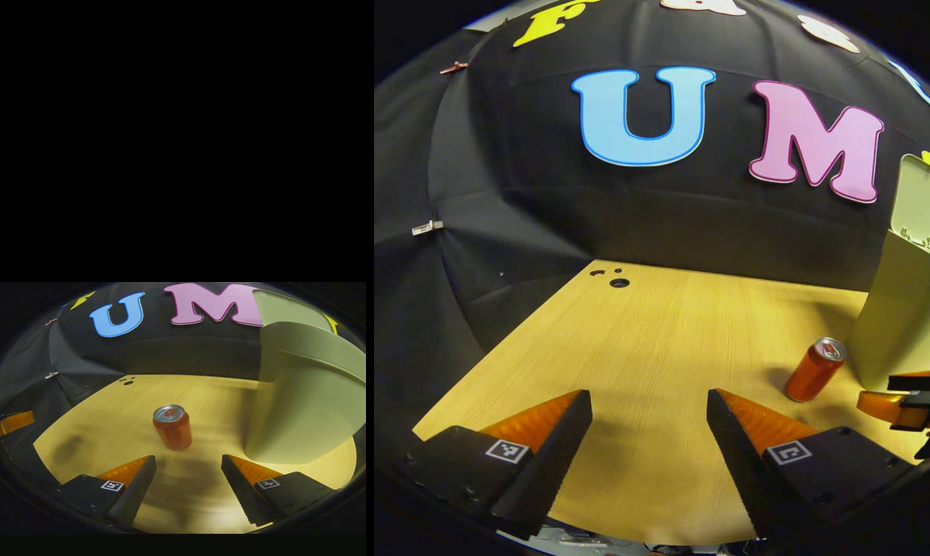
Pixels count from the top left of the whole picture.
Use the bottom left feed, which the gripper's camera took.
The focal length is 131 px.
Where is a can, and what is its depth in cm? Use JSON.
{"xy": [172, 426], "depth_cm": 21.8}
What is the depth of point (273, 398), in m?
0.136
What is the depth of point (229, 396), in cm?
46.2
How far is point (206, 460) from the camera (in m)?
0.250
